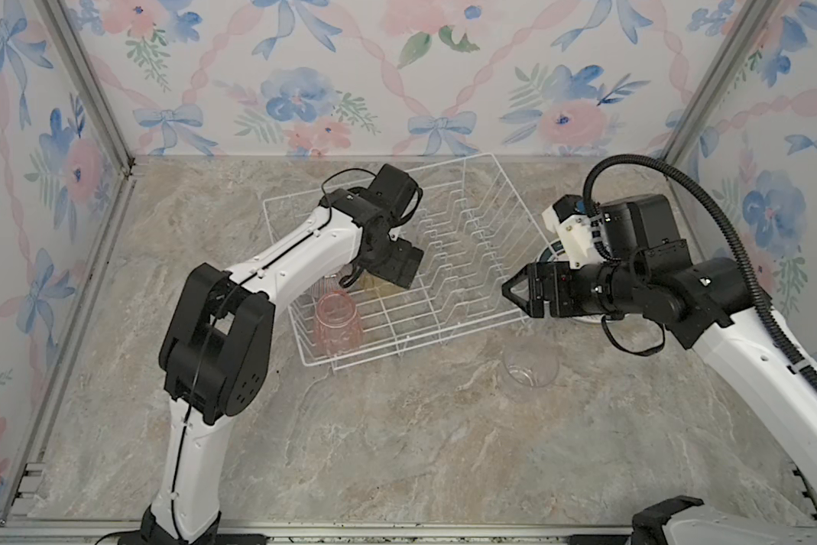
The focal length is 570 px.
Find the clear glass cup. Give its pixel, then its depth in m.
(528, 372), 0.925 m
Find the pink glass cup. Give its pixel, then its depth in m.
(338, 329), 0.871 m
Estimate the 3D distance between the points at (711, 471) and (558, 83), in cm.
71.0
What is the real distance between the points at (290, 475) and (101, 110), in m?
0.778
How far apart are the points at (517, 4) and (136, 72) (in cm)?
71.9
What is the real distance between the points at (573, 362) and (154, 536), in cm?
66.6
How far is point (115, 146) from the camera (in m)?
1.205
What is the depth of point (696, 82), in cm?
111.3
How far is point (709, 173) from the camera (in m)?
1.157
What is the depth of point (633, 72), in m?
1.102
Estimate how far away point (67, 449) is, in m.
0.855
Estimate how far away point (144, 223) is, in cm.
112.6
